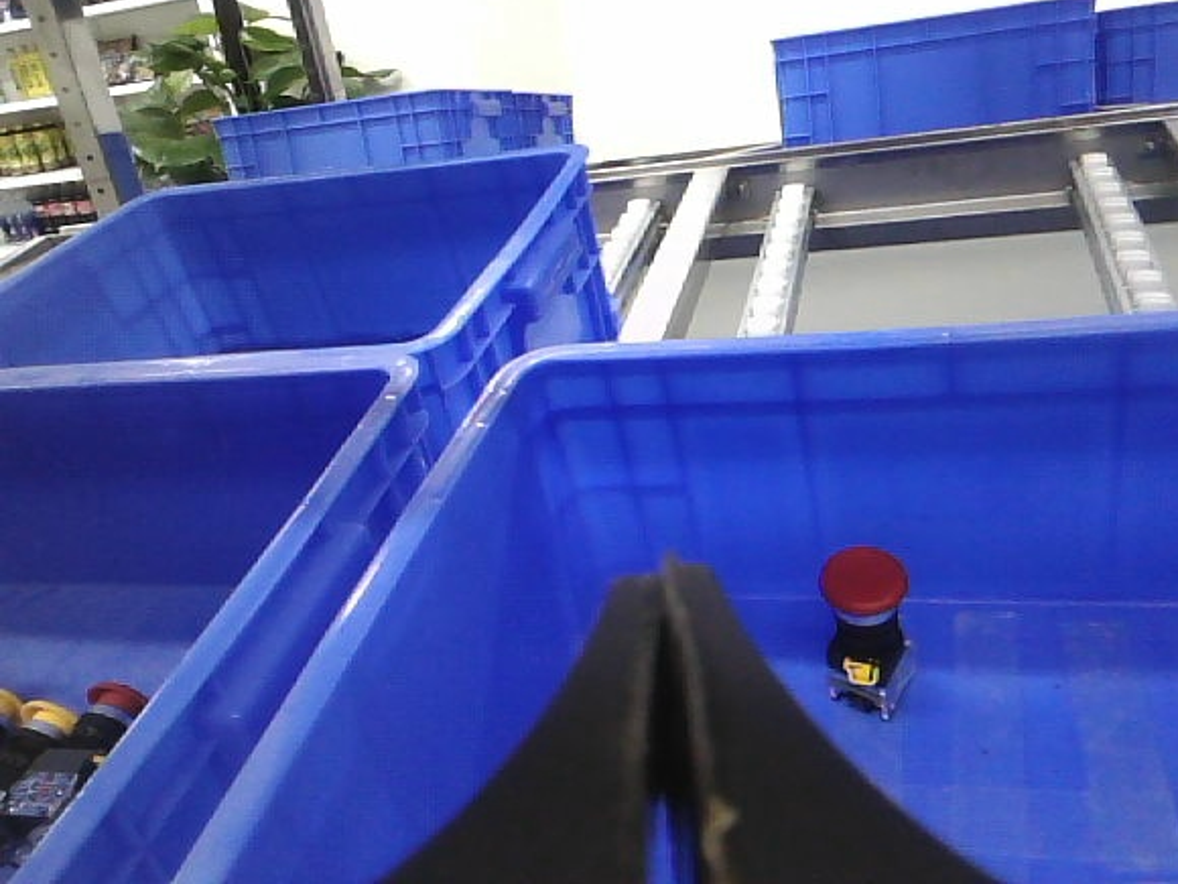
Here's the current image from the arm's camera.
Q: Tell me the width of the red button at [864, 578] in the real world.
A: 3.7 cm
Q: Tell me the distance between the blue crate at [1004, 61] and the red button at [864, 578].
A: 105.7 cm
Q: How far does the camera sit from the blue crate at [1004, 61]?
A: 130.0 cm
